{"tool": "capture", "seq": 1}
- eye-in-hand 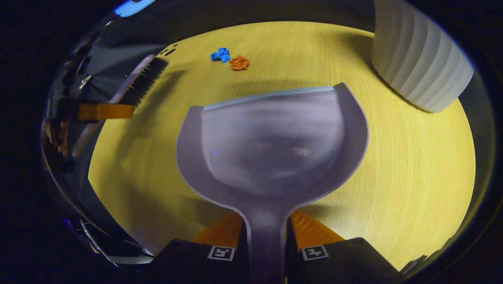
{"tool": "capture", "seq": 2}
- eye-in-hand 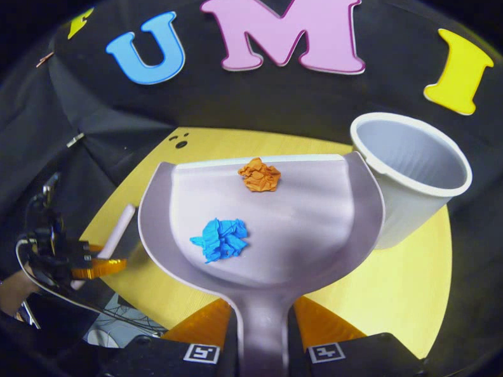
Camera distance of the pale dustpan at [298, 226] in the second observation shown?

160 millimeters

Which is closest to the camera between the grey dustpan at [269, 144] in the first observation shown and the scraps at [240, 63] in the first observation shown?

The grey dustpan

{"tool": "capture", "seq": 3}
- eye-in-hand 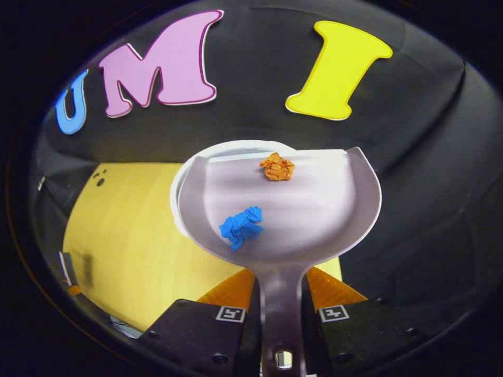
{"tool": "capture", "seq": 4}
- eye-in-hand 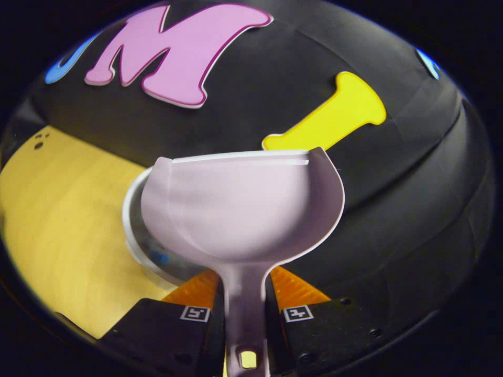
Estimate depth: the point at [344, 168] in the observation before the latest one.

165 millimeters

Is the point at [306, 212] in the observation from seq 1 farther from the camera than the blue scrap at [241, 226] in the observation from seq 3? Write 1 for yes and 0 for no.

0

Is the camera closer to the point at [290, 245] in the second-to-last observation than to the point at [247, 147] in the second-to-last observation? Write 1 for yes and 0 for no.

1

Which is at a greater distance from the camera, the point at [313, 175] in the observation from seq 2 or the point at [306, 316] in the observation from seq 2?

The point at [313, 175] in the observation from seq 2

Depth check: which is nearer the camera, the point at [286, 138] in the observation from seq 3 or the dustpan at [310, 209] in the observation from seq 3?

The dustpan at [310, 209] in the observation from seq 3

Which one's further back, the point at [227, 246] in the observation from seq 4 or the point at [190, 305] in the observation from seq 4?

The point at [227, 246] in the observation from seq 4

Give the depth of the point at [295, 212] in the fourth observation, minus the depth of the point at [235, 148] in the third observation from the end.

-297 millimeters

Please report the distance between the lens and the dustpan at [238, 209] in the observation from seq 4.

169 millimeters

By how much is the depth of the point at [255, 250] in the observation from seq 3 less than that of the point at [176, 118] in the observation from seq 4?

150 millimeters

